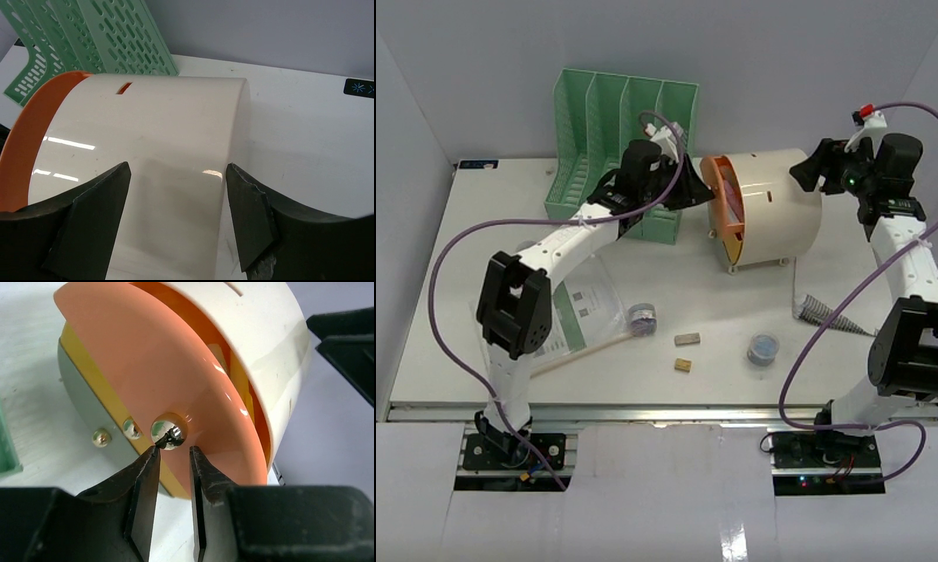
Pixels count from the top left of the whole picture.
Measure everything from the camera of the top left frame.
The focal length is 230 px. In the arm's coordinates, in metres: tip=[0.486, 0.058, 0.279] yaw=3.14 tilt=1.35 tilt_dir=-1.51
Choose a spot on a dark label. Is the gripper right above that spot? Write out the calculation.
Dark label: pixel (357, 87)
Going straight down, the gripper lands at: (179, 171)
Error right in the picture ≈ 0.245 m
Error up in the picture ≈ 0.211 m
Picture right, in the arm's axes = (cos(yaw), sin(yaw)) = (cos(3.14), sin(3.14)) = (-1.000, 0.002)
Picture up, in the arm's axes = (-sin(yaw), cos(yaw)) = (-0.002, -1.000)
Move = error right × picture right + error up × picture up = 0.245 × (-1.000, 0.002) + 0.211 × (-0.002, -1.000) = (-0.245, -0.211) m
Target = tip + move = (0.486, 0.058) + (-0.245, -0.211) = (0.241, -0.153) m
Length of the move = √((-0.245)² + (-0.211)²) = 0.323 m
Lined up (within 0.02 m)? 0.323 ≥ 0.02, so no
